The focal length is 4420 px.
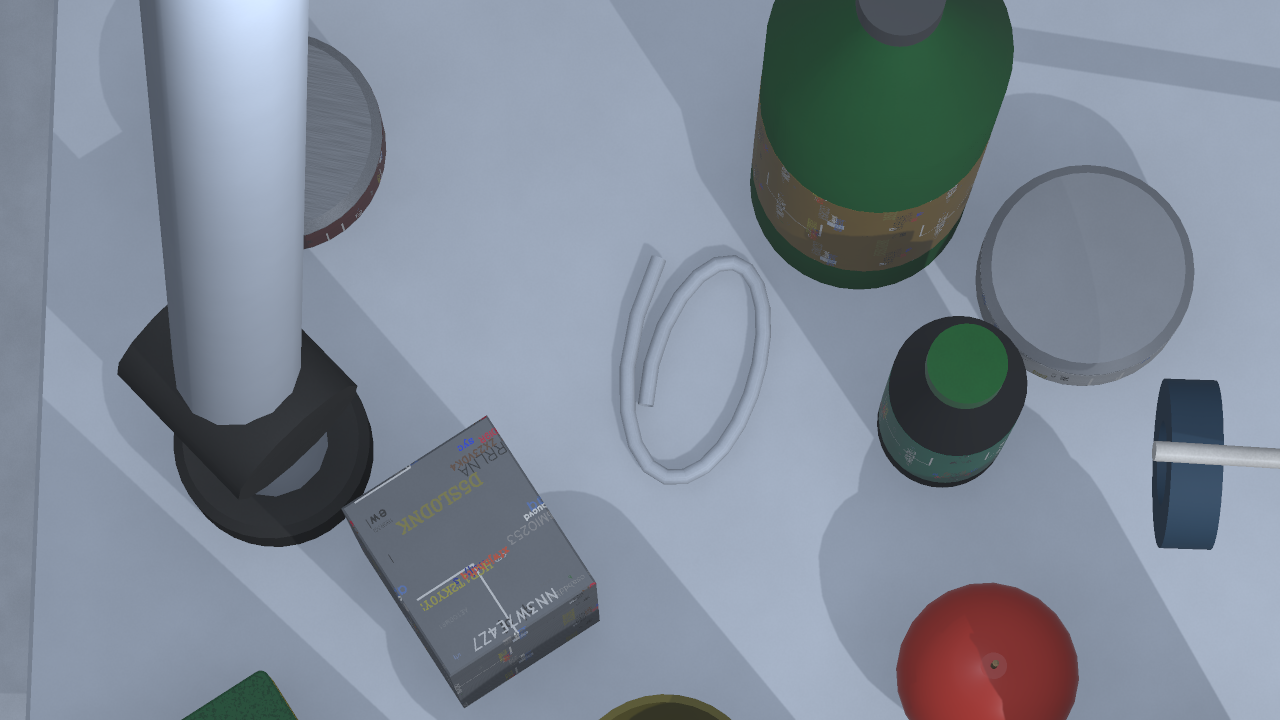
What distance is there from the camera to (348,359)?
1781mm

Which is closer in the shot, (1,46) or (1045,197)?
(1045,197)

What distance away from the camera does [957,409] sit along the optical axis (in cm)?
164.8

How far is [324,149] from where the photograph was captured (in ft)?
5.772

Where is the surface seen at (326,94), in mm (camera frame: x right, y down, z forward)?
(-125, -106, 1763)

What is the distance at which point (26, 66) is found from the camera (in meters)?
2.737

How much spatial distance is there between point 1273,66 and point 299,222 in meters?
0.566

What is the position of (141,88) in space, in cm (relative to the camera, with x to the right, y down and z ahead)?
(-20.3, -11.1, 179.9)

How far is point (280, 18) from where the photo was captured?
1.150 metres

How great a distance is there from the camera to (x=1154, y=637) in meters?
1.762

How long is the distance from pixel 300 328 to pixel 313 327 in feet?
0.881

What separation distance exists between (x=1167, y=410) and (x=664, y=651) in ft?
0.803

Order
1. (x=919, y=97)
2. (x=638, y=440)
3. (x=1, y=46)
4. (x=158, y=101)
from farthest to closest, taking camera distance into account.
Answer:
(x=1, y=46) > (x=638, y=440) > (x=919, y=97) > (x=158, y=101)

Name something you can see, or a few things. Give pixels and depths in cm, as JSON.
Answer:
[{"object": "box", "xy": [475, 561], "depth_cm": 163.5}, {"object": "can", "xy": [1085, 274], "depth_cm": 175.0}]

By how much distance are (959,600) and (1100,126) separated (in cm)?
21.6

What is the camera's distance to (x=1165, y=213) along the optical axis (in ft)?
5.756

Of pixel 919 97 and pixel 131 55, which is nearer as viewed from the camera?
pixel 919 97

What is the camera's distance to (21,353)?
2.707 m
